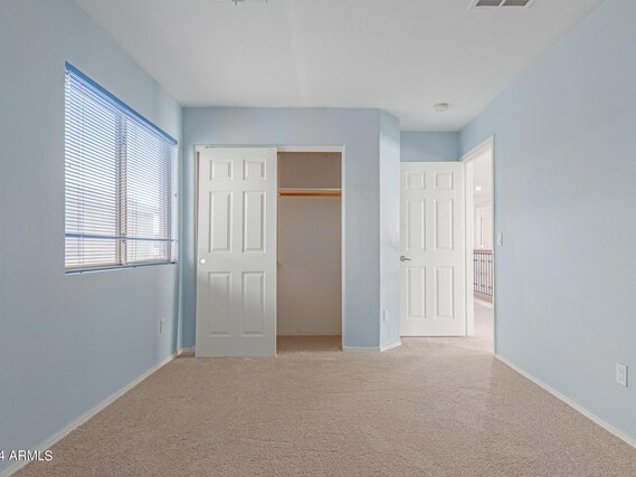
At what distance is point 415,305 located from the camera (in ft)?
15.7

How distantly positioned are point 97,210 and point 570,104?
309cm

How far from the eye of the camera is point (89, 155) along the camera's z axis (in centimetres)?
261

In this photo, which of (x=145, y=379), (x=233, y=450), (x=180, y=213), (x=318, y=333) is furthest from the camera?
(x=318, y=333)

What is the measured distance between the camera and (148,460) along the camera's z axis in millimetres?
2036

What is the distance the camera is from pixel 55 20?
225 centimetres

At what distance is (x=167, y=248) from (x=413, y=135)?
3.02 m

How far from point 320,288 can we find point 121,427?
111 inches

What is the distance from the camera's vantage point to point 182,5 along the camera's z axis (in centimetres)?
242

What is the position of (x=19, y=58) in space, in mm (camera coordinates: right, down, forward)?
(-1364, -824, 1984)

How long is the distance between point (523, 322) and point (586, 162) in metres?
1.40

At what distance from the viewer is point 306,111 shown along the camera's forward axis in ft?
13.7

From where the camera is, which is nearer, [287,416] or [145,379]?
[287,416]

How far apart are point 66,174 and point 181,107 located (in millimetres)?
2026

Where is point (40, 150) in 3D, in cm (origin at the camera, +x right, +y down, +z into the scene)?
(-136, -44, 213)

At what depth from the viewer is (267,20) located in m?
2.57

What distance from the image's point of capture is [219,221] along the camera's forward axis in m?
4.09

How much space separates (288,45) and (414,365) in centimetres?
272

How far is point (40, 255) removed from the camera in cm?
213

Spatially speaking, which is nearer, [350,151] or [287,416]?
[287,416]

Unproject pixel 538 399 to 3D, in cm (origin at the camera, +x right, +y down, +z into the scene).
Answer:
(146, 107, 276)

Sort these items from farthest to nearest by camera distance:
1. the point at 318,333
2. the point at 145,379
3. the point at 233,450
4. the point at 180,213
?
the point at 318,333, the point at 180,213, the point at 145,379, the point at 233,450

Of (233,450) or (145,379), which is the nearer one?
(233,450)
